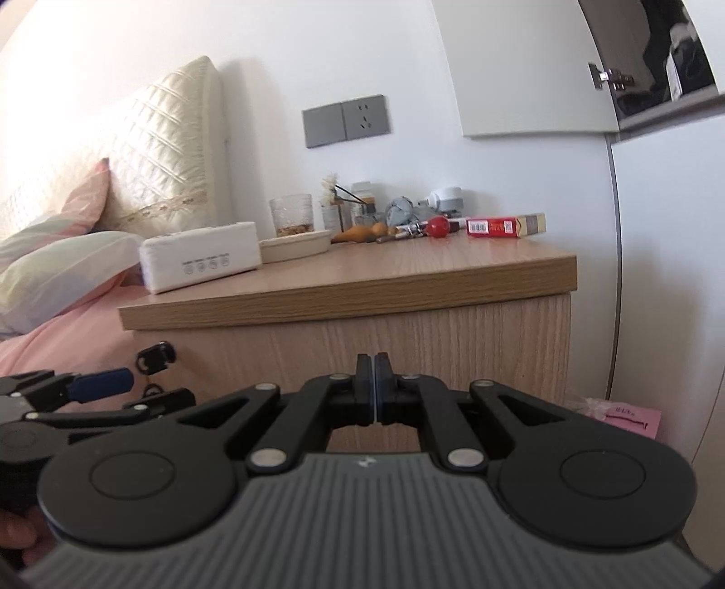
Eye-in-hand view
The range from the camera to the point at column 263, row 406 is 0.078m.
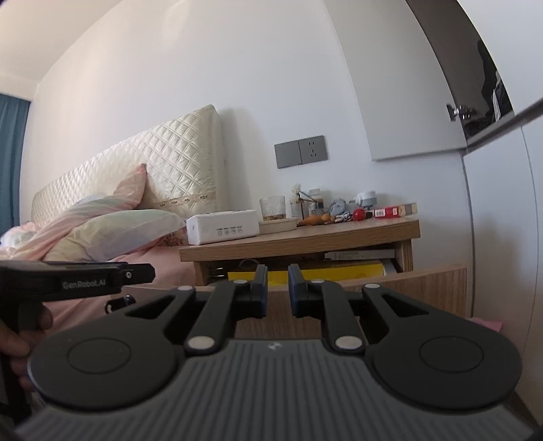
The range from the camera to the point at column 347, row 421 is 0.033m.
